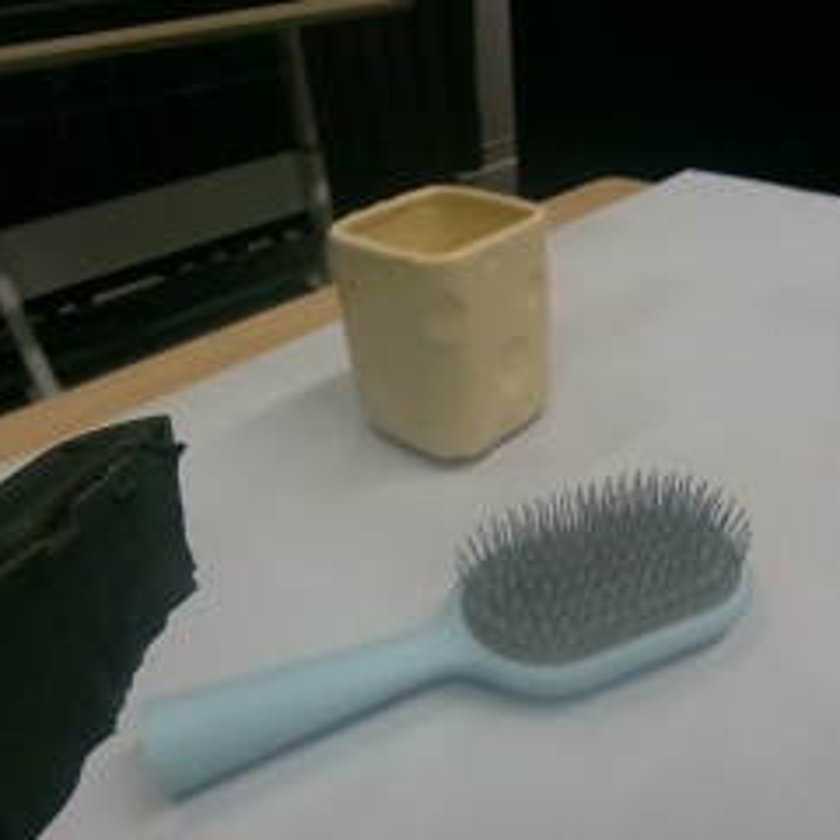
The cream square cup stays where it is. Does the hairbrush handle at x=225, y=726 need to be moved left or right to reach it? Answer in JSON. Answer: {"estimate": "right"}
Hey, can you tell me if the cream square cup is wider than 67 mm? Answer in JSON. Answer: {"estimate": true}
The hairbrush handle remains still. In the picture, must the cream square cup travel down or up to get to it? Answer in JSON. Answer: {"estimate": "down"}
